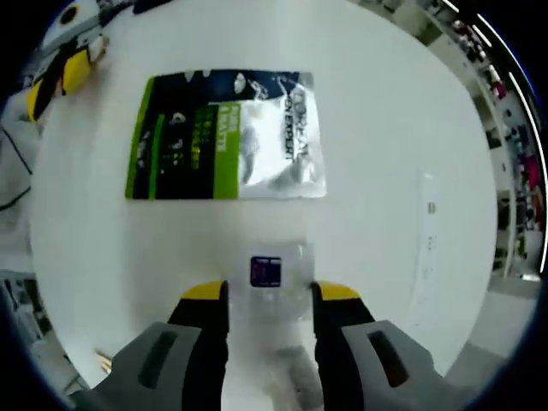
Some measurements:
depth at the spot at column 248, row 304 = 12.3cm
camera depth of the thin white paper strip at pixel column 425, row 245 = 15.1cm
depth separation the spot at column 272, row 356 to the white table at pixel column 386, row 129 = 2.8cm
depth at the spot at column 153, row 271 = 11.4cm
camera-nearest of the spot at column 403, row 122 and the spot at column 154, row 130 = the spot at column 154, row 130
